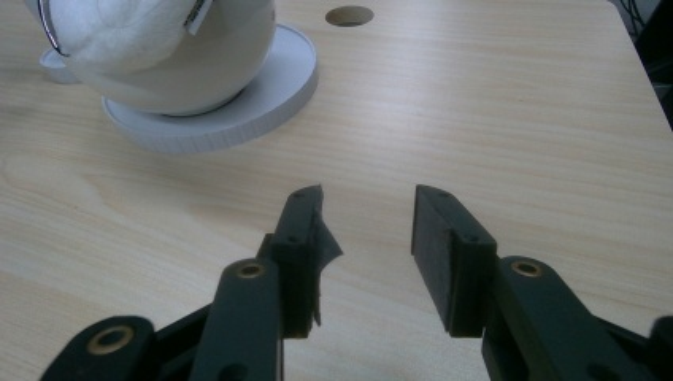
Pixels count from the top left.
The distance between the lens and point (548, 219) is 18cm.
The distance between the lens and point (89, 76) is 19cm.
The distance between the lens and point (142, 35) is 14cm.
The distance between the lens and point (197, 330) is 7cm.
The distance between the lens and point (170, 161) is 23cm.
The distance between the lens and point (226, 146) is 23cm.
